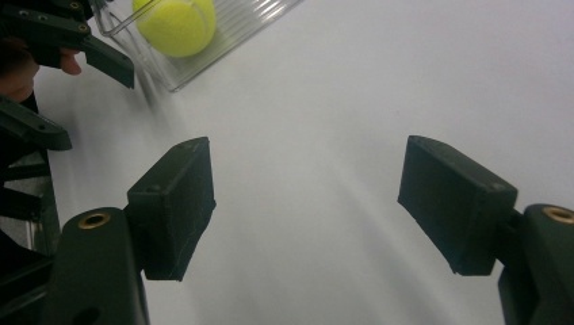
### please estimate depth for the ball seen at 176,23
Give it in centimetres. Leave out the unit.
23.0

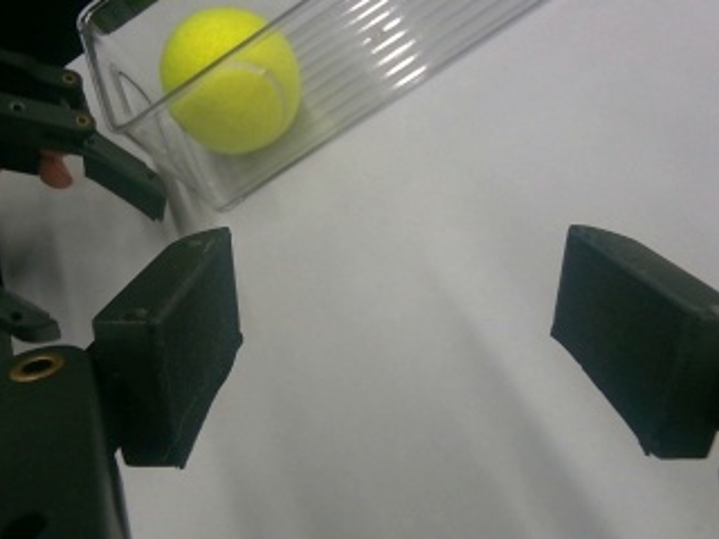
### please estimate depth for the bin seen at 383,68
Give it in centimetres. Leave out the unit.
26.2

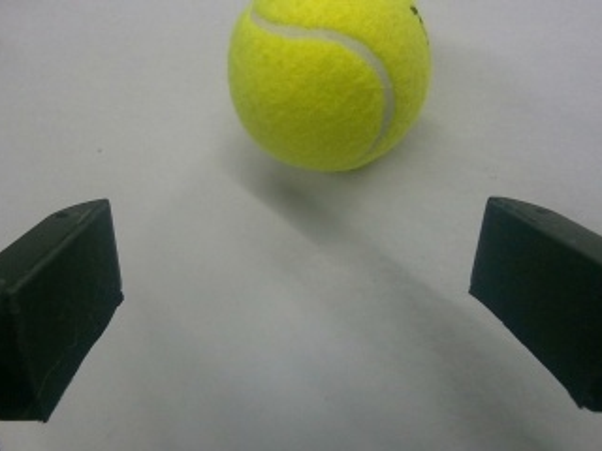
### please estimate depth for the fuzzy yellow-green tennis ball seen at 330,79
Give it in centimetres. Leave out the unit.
10.9

